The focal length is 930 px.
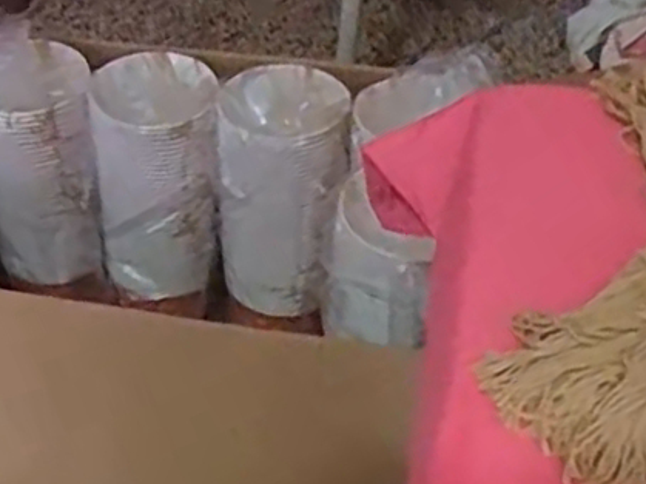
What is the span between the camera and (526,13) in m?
2.501

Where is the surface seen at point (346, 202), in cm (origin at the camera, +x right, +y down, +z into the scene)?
(2.5, -4.4, 105.2)

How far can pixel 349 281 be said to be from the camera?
1.031 meters

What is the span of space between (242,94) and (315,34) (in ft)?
3.337

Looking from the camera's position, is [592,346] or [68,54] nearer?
[592,346]

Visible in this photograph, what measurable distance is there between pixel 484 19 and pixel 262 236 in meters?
1.432

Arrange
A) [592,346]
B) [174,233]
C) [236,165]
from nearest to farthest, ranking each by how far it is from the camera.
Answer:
[592,346], [236,165], [174,233]

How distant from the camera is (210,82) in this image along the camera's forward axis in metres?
1.199

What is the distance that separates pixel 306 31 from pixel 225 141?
1.119 metres

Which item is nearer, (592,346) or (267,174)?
(592,346)

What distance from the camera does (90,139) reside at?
1.157m

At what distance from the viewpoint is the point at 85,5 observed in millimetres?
2204

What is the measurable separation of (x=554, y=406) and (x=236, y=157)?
741 mm

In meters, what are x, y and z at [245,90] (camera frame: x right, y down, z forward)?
(-0.098, -0.193, 1.187)

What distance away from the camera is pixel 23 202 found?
4.070ft

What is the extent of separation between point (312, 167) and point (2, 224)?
0.462 meters

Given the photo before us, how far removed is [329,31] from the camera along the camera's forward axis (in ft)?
7.009

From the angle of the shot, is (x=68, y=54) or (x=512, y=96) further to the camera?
(x=68, y=54)

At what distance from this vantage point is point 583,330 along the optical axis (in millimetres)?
463

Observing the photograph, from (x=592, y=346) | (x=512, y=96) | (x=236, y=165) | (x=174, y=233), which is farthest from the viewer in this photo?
(x=174, y=233)

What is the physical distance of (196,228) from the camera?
4.129 ft

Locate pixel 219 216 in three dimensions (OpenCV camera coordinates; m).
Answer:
(-0.137, -0.034, 1.233)

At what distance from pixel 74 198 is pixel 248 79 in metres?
0.285
